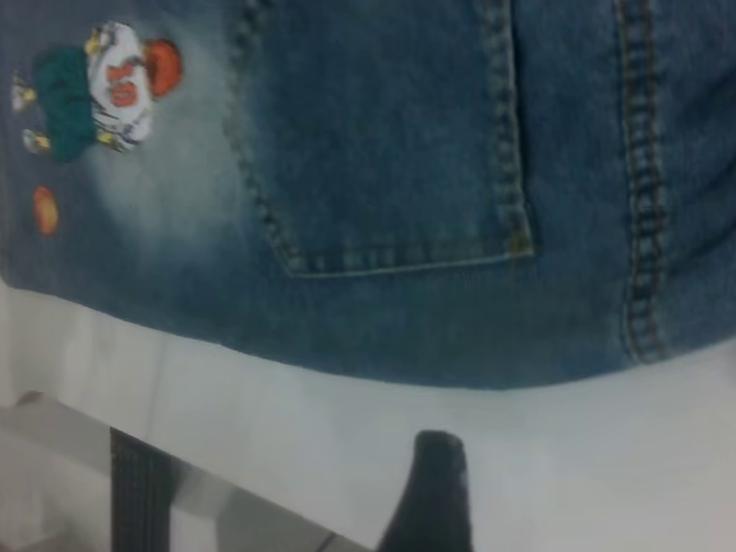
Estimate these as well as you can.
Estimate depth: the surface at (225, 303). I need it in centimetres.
33.8 cm

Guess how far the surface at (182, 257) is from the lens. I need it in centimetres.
35.9 cm

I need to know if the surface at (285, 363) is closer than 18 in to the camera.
yes

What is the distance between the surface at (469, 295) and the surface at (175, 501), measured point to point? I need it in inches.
35.3 in

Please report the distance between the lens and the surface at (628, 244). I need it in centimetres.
20.8 cm

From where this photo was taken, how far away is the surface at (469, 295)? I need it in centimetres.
24.7 cm

